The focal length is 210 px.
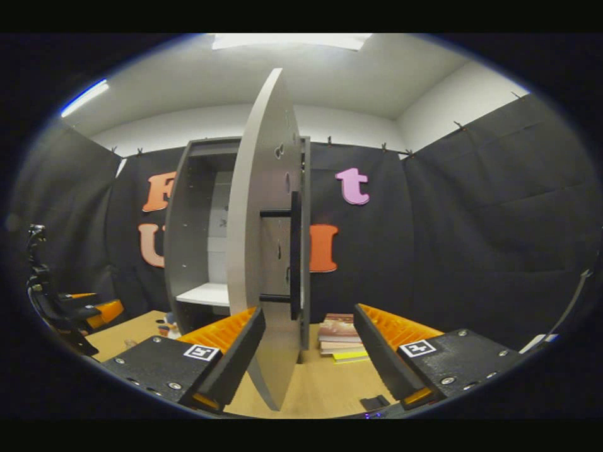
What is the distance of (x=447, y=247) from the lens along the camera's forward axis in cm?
85.7

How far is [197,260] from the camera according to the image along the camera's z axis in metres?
0.683

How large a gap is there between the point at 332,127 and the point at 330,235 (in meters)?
1.488

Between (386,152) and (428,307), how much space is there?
115.0 cm

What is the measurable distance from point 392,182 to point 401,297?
79.9 centimetres

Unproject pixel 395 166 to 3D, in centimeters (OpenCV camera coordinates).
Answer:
(62.6, -46.1, 119.0)

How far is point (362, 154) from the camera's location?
1179mm

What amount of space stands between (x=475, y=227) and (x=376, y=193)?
0.619 metres

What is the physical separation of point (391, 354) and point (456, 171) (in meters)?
1.178

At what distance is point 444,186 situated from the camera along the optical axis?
90.3 centimetres

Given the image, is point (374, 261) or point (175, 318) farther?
point (374, 261)

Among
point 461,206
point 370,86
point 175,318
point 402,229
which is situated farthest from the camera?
point 370,86

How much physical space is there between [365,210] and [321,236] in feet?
1.012

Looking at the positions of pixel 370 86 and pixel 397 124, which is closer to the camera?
pixel 370 86

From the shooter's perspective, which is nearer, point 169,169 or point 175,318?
point 175,318

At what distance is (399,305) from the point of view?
99.6cm

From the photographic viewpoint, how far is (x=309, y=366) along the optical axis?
0.543m

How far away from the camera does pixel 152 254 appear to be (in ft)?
2.854

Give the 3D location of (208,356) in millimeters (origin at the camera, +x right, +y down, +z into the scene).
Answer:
(-40, 63, 62)

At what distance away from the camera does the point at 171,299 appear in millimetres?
472

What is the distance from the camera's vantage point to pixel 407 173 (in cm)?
121.9

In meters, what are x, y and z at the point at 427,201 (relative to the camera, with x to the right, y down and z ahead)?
(0.754, -0.173, 1.029)

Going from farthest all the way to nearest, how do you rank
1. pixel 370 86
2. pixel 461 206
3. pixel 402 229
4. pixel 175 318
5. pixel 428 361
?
pixel 370 86
pixel 402 229
pixel 461 206
pixel 175 318
pixel 428 361
